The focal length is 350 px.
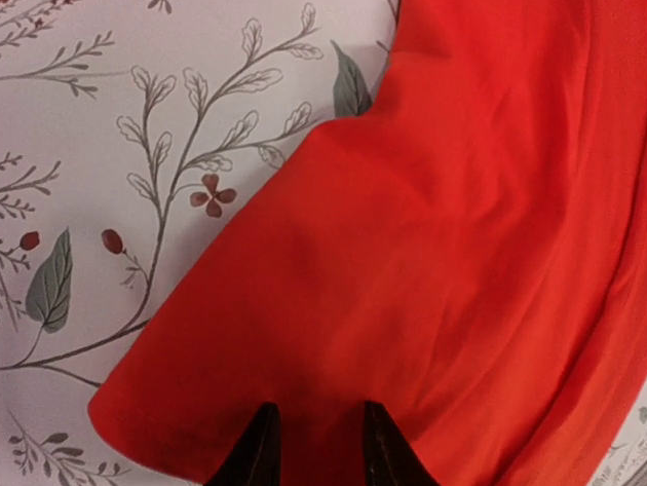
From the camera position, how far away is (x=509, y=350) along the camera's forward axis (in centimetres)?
11.7

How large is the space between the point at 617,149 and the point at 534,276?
0.10 metres

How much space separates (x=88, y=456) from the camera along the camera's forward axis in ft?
0.29

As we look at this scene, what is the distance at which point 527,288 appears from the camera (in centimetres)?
11.3

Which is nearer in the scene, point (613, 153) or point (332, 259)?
point (332, 259)

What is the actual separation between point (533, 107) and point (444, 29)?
0.05 meters

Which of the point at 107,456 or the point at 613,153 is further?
the point at 613,153

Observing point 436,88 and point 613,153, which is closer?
point 436,88

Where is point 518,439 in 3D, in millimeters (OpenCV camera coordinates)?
(88, 89, 125)

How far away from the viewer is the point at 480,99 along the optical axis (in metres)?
0.11

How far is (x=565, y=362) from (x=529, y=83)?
0.12 metres

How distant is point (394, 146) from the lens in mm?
99

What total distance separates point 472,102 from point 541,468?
17.0cm

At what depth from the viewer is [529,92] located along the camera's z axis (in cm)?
11.8

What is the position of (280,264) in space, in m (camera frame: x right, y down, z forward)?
(-0.012, 0.006, 0.095)

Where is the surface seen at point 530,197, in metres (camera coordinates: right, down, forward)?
(0.079, -0.017, 0.117)

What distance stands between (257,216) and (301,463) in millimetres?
80

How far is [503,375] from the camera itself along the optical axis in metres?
0.12

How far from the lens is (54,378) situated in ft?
0.28

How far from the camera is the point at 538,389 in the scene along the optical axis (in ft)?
0.41
